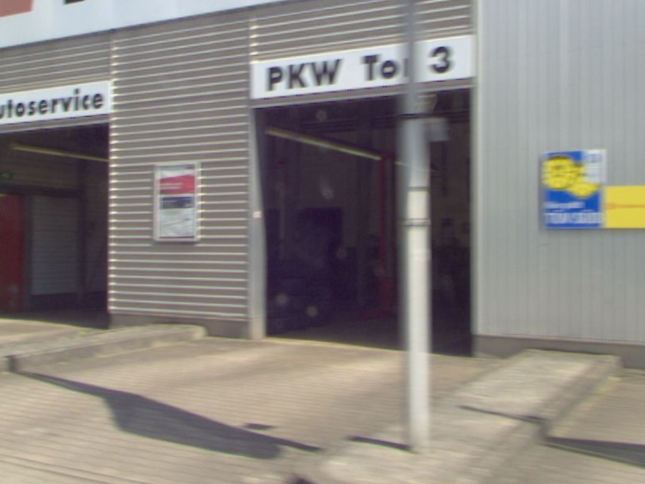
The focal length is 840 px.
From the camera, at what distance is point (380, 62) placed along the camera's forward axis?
10.2 meters

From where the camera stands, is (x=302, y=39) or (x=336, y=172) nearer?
(x=302, y=39)

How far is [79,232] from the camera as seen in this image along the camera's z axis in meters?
16.8

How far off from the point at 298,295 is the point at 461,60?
4.44m

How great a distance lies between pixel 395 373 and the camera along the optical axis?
8.60m

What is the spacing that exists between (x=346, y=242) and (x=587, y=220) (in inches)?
461

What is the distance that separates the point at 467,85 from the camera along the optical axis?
32.1ft

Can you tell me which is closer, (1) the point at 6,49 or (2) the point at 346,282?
(1) the point at 6,49

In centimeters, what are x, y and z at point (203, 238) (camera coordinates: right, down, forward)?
(-164, -4, 1143)

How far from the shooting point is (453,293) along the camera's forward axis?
19.5 meters

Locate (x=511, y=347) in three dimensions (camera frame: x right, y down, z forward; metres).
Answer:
(2.07, 1.12, 9.56)

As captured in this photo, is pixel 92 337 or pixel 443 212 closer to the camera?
pixel 92 337

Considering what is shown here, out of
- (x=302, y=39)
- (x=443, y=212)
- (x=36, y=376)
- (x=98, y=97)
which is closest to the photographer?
(x=36, y=376)

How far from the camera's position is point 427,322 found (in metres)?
4.97

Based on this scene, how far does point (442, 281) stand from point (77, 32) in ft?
34.0

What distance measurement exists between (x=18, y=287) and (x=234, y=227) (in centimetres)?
634

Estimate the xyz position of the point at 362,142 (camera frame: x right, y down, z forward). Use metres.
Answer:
(0.78, -1.95, 17.27)

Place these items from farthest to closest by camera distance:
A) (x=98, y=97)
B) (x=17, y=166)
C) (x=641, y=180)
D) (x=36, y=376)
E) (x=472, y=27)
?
(x=17, y=166)
(x=98, y=97)
(x=472, y=27)
(x=641, y=180)
(x=36, y=376)

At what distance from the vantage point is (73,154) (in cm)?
1561

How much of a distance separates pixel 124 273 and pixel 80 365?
3348 mm

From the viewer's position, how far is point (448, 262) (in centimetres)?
1954

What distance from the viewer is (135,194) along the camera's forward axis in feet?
39.4

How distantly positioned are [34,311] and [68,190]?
248cm
